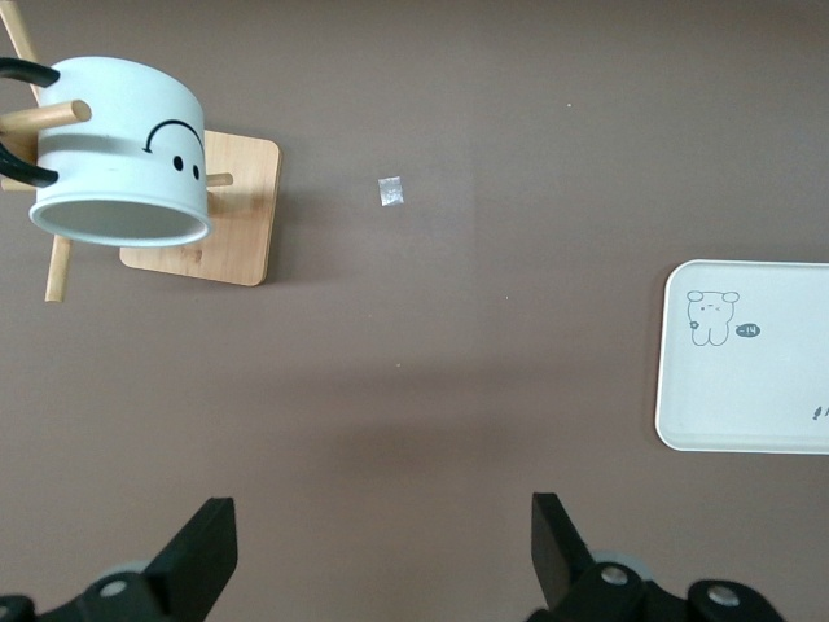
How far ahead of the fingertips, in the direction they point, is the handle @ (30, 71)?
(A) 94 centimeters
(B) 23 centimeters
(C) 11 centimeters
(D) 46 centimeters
(C)
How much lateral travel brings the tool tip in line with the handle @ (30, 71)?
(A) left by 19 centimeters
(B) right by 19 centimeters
(A)
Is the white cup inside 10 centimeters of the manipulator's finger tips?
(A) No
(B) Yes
(A)
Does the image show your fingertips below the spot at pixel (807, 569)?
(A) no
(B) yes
(A)
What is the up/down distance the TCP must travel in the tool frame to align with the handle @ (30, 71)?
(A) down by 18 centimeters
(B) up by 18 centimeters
(B)
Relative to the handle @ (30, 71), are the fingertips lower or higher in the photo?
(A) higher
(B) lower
(B)
